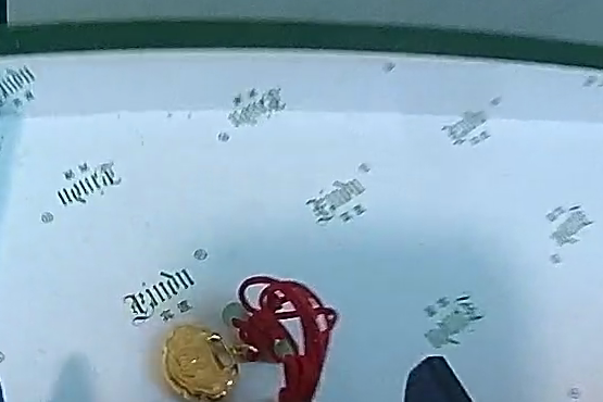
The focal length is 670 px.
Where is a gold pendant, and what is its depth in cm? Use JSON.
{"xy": [196, 363], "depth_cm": 15.5}
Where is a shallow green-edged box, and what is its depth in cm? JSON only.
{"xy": [416, 37], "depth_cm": 19.5}
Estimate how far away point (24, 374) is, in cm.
15.4
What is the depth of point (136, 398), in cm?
15.2
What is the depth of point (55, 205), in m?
0.186
